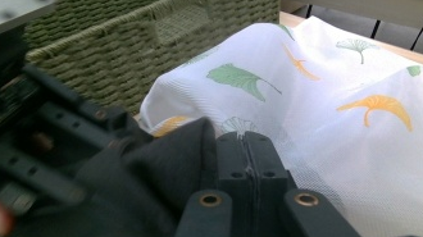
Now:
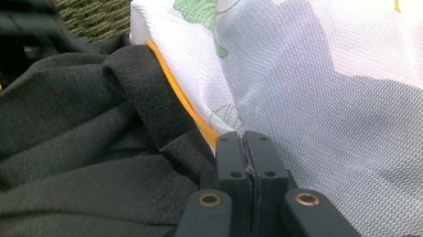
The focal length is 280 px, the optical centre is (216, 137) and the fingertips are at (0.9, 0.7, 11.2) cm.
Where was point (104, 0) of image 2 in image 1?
[111, 68]
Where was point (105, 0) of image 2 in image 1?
[112, 68]
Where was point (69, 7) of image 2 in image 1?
[81, 75]
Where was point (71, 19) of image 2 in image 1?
[81, 86]
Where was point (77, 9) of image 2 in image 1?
[87, 77]
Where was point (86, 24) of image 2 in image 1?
[94, 89]
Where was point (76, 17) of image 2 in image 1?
[86, 83]
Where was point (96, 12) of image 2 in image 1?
[104, 78]
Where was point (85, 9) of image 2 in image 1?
[94, 77]
